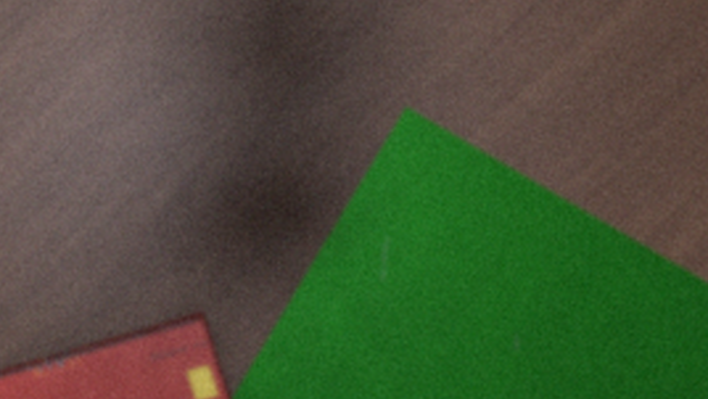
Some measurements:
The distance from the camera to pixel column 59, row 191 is 252 millimetres.
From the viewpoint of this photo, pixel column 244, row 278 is 269 millimetres away.
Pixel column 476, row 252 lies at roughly 284 millimetres from the camera.
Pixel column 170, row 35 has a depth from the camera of 251 millimetres.
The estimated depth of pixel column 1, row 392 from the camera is 247 millimetres.
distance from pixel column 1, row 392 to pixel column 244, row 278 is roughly 102 millimetres
